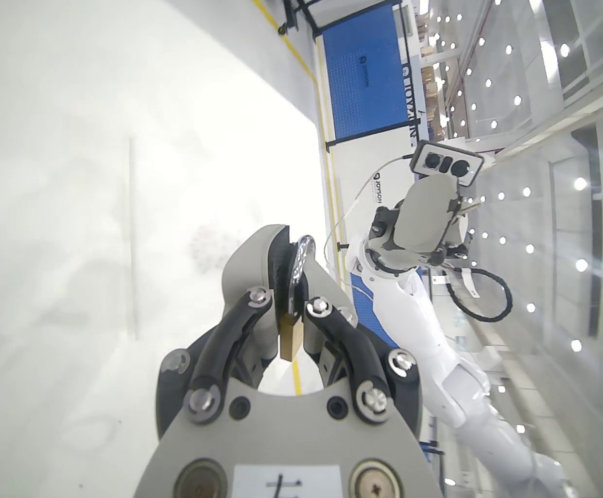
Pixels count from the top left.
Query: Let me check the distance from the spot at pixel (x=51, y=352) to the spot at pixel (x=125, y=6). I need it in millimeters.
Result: 320 mm
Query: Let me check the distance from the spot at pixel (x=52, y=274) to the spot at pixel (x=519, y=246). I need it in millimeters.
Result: 6770 mm
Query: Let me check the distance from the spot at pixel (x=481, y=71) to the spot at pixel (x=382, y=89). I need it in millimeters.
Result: 4423 mm
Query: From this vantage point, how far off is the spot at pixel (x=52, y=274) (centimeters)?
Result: 15.5 cm
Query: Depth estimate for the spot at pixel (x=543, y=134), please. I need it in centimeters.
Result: 396.4 cm
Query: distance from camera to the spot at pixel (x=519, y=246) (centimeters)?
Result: 486.3 cm
